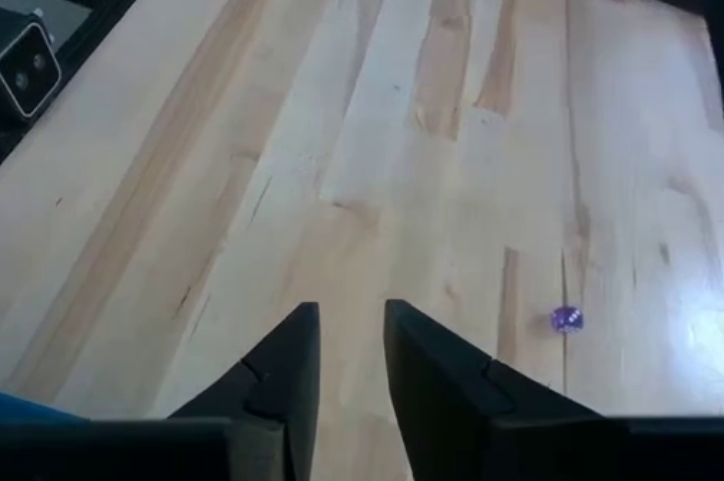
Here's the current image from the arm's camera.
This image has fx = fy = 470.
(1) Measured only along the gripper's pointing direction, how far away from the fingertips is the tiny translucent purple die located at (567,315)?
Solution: 16.2 centimeters
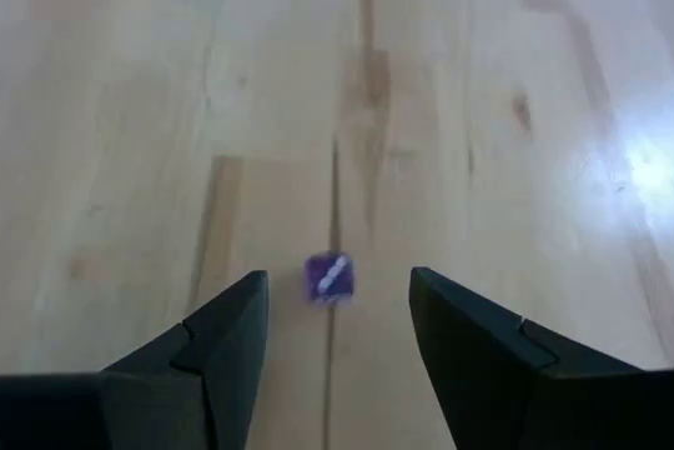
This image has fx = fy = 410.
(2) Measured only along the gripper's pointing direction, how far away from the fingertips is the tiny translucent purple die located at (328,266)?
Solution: 1.7 centimeters
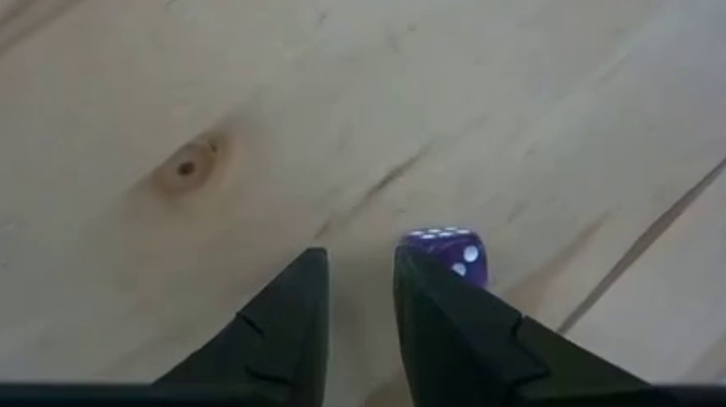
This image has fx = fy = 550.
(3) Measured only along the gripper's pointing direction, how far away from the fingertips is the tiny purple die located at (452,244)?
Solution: 0.9 centimeters
